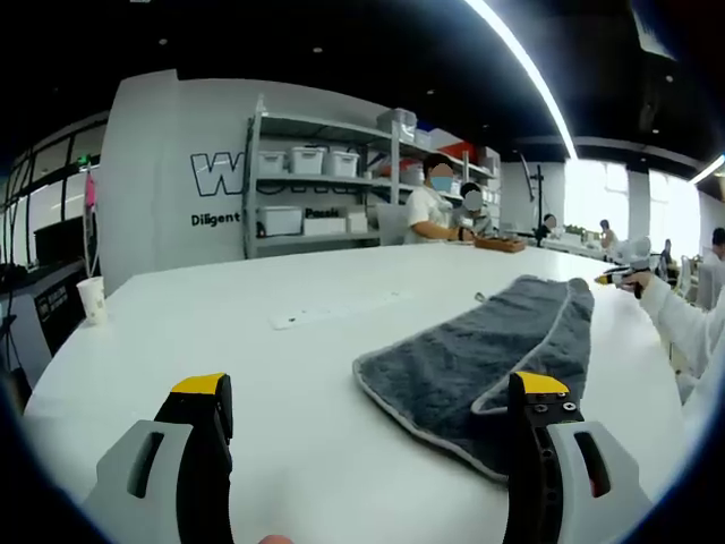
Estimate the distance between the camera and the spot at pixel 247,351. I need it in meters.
0.27 meters.
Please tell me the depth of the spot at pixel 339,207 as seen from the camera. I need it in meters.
2.90 meters.
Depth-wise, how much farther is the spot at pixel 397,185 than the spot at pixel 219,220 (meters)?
0.41 meters.
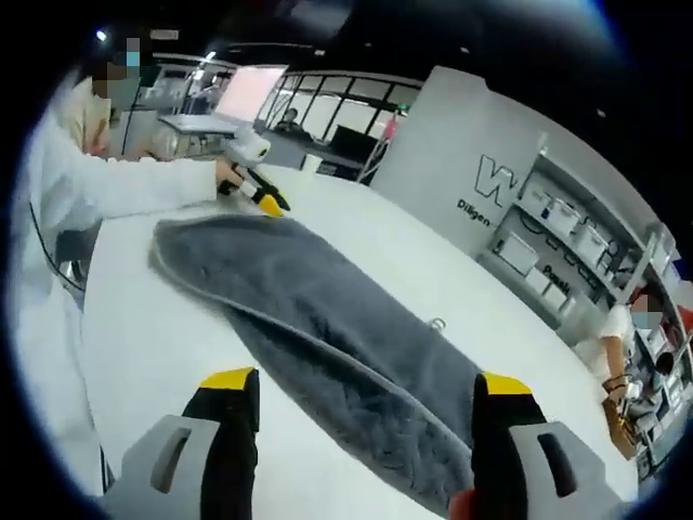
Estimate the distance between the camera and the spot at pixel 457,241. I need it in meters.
2.55 meters.
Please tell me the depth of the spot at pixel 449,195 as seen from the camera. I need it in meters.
2.50 meters.
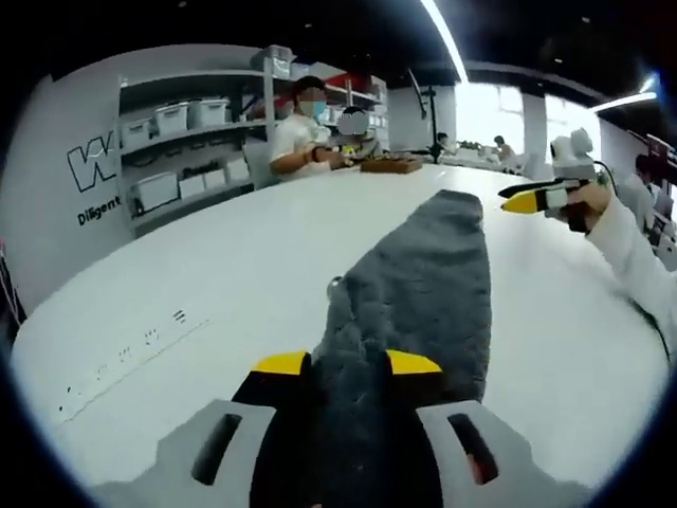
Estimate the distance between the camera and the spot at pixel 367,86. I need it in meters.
3.83 meters.
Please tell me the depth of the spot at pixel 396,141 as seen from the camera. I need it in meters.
4.99 meters.
